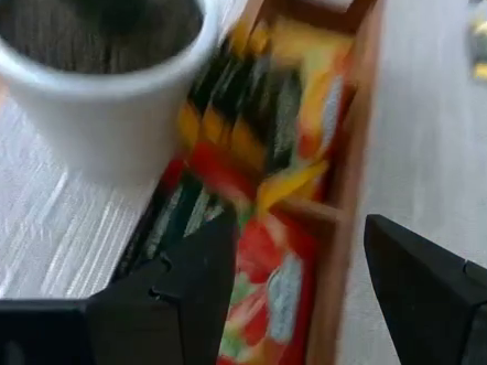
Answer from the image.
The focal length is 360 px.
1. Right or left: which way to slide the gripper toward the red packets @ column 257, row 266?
left
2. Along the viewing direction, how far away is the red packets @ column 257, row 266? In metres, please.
roughly 0.129 m
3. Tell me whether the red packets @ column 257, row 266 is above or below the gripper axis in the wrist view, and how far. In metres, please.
down 0.021 m
